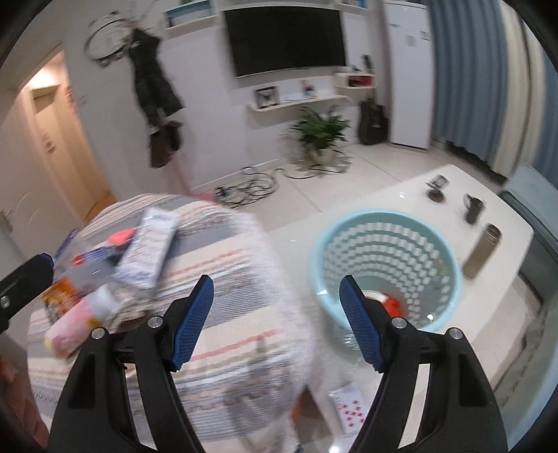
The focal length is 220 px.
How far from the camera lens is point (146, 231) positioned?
0.893ft

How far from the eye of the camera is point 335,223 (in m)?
0.403

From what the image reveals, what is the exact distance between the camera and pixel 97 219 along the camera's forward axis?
16.82 inches

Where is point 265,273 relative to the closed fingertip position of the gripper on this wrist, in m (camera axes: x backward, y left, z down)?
(-0.133, 0.018, 0.021)

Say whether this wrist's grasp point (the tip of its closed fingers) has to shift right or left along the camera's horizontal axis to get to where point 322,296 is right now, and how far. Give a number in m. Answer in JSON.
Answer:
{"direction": "right", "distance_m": 0.062}

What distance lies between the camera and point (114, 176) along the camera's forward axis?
1.482 metres

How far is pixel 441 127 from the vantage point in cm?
177.2

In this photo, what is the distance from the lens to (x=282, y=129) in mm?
1858

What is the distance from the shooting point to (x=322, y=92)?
174.7 cm

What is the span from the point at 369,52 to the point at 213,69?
164.7 centimetres

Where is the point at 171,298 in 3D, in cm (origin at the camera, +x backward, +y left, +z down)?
(-24.8, 14.3, 9.5)

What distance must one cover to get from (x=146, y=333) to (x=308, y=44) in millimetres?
2097

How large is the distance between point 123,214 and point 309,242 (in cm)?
56.5

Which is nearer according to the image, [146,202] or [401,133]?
[146,202]

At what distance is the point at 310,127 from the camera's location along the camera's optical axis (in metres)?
1.649

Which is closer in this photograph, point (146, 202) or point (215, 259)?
point (215, 259)

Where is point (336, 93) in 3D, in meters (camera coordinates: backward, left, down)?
(-1.797, -0.575, -1.337)

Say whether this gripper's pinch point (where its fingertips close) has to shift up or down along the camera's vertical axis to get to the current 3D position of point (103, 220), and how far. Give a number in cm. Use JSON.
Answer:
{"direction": "up", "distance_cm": 5.4}

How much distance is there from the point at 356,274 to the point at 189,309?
49.6cm

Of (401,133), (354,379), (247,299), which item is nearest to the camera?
(247,299)

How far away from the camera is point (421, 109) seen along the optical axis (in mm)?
1643

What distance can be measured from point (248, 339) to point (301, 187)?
1.579m

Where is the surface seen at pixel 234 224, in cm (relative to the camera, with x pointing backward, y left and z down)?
(-33.2, 7.0, -0.4)

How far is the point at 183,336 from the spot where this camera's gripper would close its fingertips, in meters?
0.071

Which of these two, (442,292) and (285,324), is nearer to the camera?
(285,324)

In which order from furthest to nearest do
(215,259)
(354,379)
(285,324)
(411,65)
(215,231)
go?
(411,65), (354,379), (215,231), (215,259), (285,324)

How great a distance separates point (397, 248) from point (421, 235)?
7.5cm
